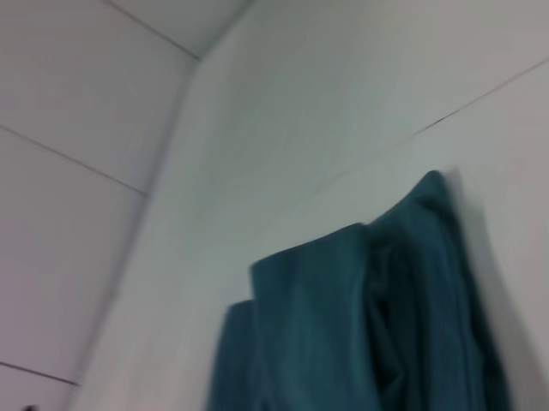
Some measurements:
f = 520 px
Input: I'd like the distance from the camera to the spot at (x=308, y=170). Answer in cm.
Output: The spot at (x=308, y=170) is at a depth of 54.9 cm.
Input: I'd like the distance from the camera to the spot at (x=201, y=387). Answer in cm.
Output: The spot at (x=201, y=387) is at a depth of 51.6 cm.
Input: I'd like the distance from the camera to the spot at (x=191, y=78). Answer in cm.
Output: The spot at (x=191, y=78) is at a depth of 114.1 cm.
